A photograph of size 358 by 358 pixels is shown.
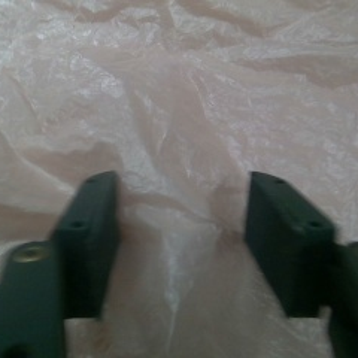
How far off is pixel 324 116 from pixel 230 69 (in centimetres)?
4.0

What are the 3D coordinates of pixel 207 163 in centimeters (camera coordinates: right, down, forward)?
(0.9, -0.5, 10.4)

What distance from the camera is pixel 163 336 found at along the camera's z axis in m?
0.084

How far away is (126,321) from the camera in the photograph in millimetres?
87

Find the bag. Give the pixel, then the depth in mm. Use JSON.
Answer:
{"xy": [172, 135], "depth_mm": 109}

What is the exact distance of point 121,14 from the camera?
158 mm

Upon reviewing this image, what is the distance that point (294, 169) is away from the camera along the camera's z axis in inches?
4.30

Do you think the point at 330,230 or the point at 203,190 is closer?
the point at 330,230

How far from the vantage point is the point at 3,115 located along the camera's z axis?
11.1cm

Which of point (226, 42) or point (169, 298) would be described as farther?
point (226, 42)

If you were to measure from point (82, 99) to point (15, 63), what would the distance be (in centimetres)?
3.8

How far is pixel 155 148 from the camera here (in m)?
0.105

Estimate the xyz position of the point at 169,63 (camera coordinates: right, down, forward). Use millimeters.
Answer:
(-4, -47, 130)

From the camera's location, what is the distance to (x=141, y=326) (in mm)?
86

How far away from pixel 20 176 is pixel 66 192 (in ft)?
0.052

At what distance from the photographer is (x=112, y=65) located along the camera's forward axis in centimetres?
12.5

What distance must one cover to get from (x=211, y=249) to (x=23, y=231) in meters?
0.057

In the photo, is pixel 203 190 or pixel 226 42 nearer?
pixel 203 190
